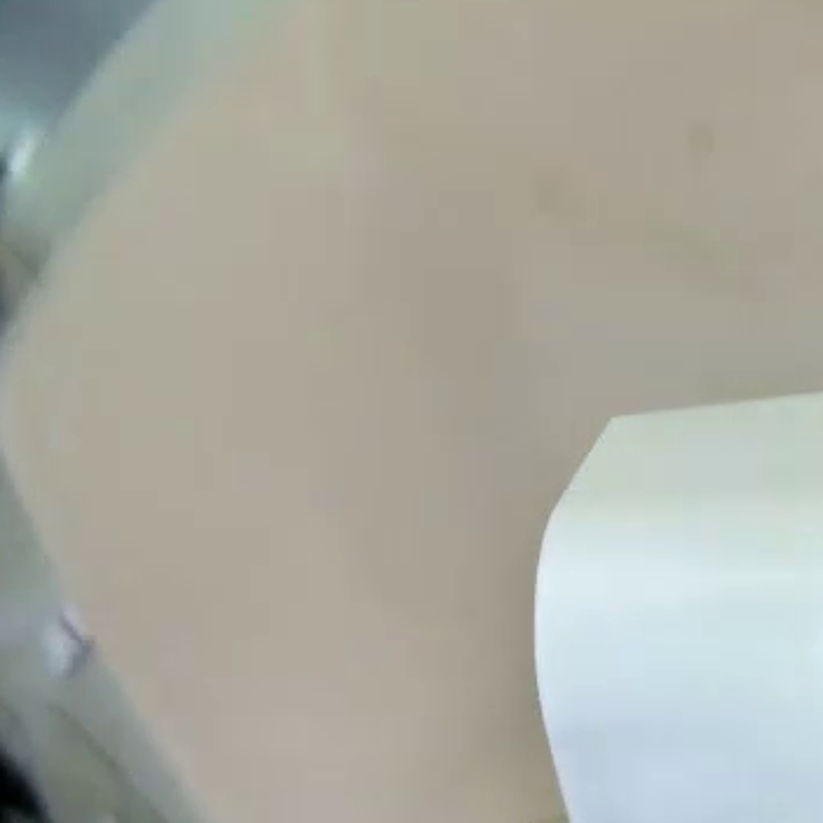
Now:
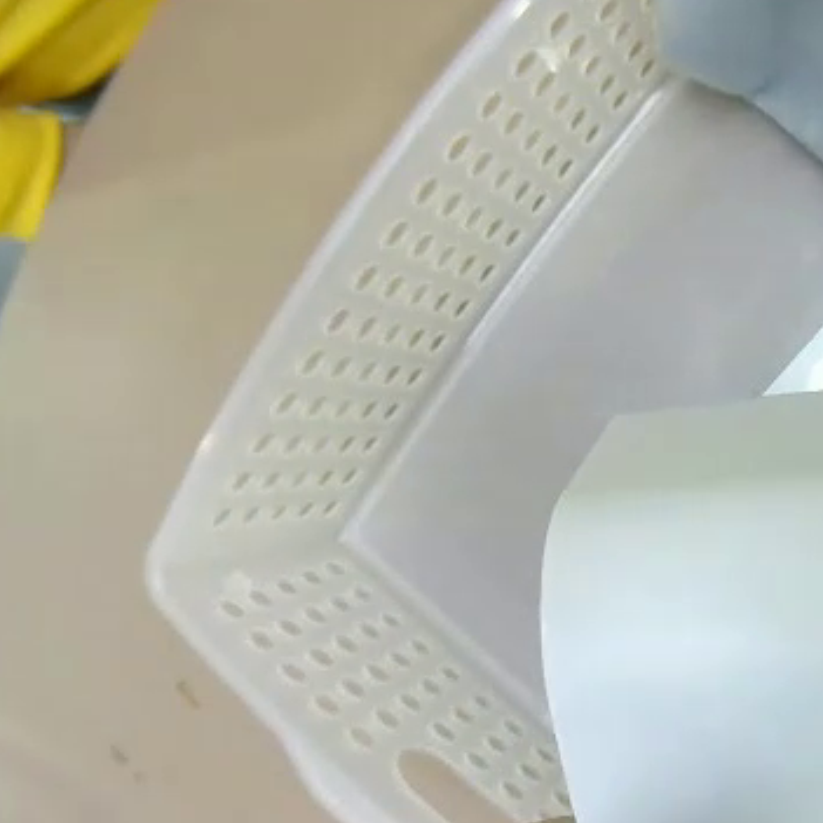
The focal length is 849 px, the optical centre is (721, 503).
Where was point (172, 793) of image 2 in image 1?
[605, 279]
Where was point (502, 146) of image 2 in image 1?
out of view
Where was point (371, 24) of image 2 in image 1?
out of view
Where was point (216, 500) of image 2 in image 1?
out of view
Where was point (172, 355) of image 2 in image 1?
out of view
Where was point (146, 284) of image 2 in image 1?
out of view
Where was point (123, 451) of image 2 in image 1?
out of view
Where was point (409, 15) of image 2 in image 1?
out of view
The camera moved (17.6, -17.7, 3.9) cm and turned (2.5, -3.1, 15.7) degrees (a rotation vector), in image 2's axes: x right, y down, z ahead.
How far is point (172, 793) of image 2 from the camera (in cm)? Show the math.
Same point in image 1: (605, 279)
Lens distortion: too large to triangulate
Estimated depth ~ 27.9 cm
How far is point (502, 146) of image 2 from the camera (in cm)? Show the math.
Same point in image 1: out of view, so can't triangulate
Estimated depth ~ 18.8 cm
